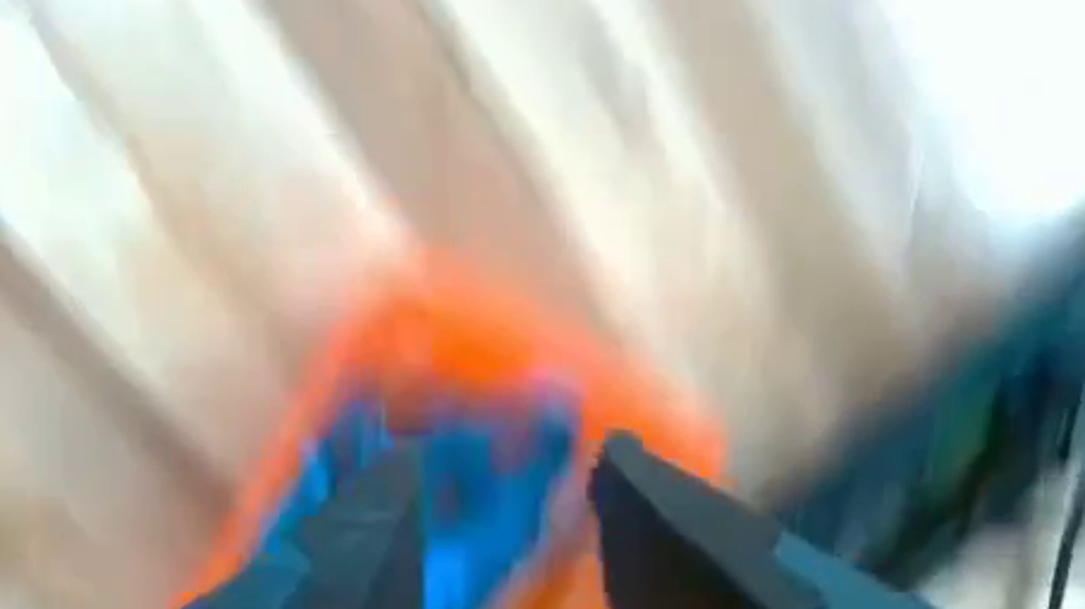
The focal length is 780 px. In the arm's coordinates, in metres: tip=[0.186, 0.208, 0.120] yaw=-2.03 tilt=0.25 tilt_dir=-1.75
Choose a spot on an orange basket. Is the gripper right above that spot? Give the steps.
Orange basket: at (445, 333)
Spot straight below the gripper: (379, 274)
Error right in the image ≈ 0.019 m
Error up in the image ≈ -0.018 m
Image right, in the arm's axes = (cos(yaw), sin(yaw)) = (cos(-2.03), sin(-2.03)) = (-0.443, -0.896)
Image up, in the arm's axes = (-sin(yaw), cos(yaw)) = (0.896, -0.443)
Move = error right × image right + error up × image up = 0.019 × (-0.443, -0.896) + (-0.018) × (0.896, -0.443) = (-0.025, -0.009) m
Goal = tip + move = (0.186, 0.208) + (-0.025, -0.009) = (0.161, 0.199) m
Length of the move = √((-0.025)² + (-0.009)²) = 0.027 m
Lined up (within 0.02 m)? 0.027 ≥ 0.02, so no
